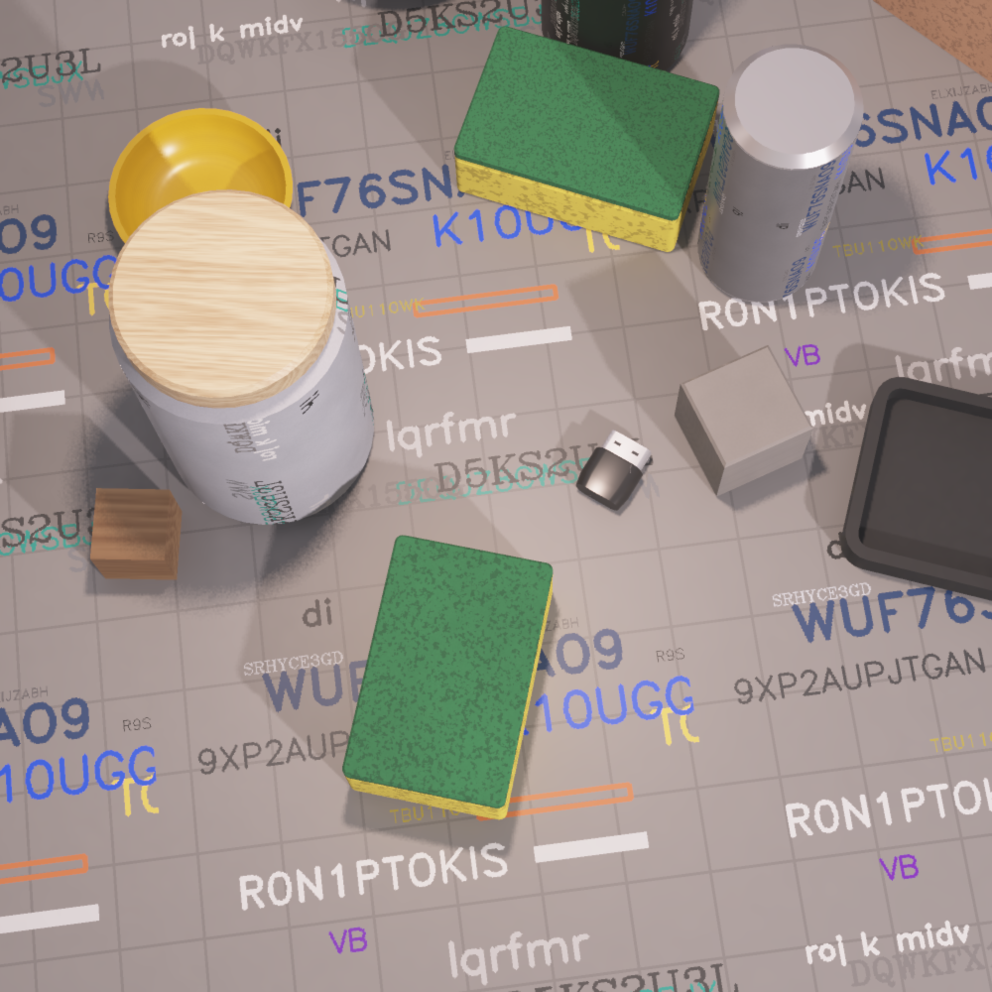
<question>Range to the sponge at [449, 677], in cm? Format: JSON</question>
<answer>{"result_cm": 78.6}</answer>
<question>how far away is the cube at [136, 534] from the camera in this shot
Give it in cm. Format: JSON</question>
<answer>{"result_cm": 81.2}</answer>
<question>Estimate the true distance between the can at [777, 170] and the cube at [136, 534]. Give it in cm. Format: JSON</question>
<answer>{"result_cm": 29.4}</answer>
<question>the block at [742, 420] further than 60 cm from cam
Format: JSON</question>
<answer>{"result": true}</answer>
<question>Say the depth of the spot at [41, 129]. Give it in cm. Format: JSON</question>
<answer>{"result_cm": 90.3}</answer>
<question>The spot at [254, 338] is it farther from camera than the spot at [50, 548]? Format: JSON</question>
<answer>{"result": false}</answer>
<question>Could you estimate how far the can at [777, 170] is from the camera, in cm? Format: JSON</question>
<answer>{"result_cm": 74.9}</answer>
